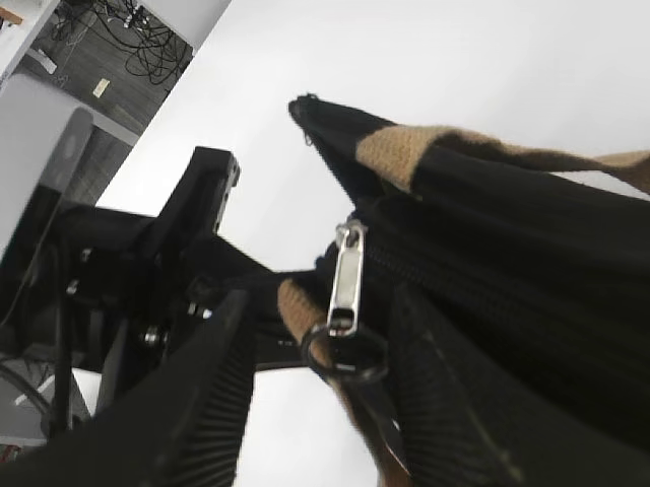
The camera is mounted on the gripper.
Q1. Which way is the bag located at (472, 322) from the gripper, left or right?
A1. Right

